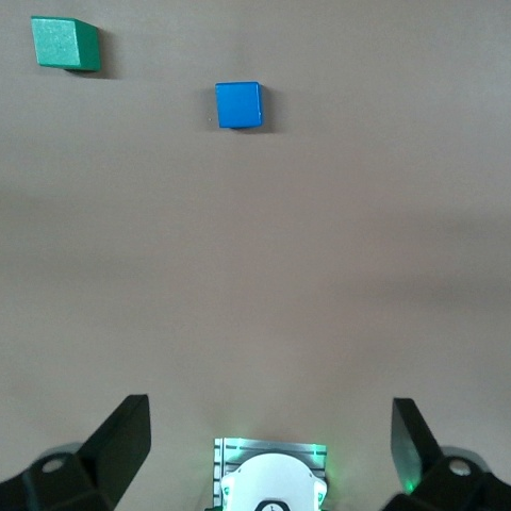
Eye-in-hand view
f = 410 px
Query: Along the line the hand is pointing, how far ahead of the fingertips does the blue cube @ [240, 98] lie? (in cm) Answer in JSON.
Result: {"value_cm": 33.8}
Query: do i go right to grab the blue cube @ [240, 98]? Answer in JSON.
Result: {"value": false}
